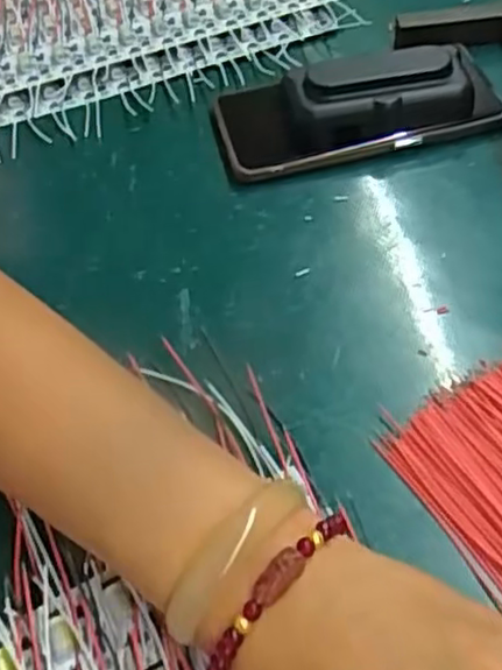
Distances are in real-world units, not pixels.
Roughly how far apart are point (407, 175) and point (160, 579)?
0.263m

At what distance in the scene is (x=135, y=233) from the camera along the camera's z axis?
0.414 meters

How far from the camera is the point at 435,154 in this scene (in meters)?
0.431

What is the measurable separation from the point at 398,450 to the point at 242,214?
0.156 m

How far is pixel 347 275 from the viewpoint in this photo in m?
0.385

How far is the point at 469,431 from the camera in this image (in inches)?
12.66

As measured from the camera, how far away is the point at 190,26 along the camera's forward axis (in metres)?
0.492

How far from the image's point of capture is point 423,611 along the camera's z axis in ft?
0.764

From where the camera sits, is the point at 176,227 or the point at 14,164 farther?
the point at 14,164

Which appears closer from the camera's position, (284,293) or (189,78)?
(284,293)

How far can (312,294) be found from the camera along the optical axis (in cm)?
38.1

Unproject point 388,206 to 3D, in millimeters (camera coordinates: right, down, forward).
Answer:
(73, -69, 406)

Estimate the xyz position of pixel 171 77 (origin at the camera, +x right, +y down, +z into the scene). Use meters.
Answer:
(-0.052, -0.167, 0.485)

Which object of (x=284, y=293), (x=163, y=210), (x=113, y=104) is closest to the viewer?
(x=284, y=293)

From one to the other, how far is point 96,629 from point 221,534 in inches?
3.09

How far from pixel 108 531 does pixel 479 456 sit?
0.150m

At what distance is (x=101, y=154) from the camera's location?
1.480 ft

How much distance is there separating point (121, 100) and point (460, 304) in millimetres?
249

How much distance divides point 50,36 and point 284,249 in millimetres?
237

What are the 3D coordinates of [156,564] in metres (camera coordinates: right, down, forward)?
(-0.030, 0.071, 0.255)

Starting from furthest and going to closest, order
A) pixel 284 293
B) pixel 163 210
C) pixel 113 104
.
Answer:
pixel 113 104 → pixel 163 210 → pixel 284 293

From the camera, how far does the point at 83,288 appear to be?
39.8 centimetres

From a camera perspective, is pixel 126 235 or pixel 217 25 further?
pixel 217 25
